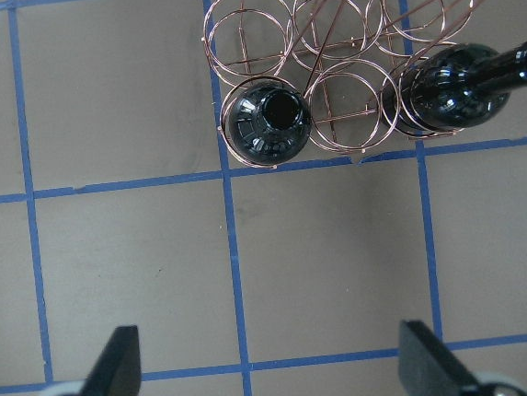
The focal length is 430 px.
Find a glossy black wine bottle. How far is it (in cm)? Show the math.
Pixel: (456, 89)
Edge pixels: (460, 45), (464, 127)
Size in the image = √((464 - 460)² + (127 - 45)²) = 82 px
True size ≈ 7.0 cm
Distance from the camera = focal length × true size / size in the image = 430 × 7.0 / 82 = 36.7 cm
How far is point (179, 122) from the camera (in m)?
0.523
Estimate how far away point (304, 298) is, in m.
0.521
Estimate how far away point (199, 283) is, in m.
0.524
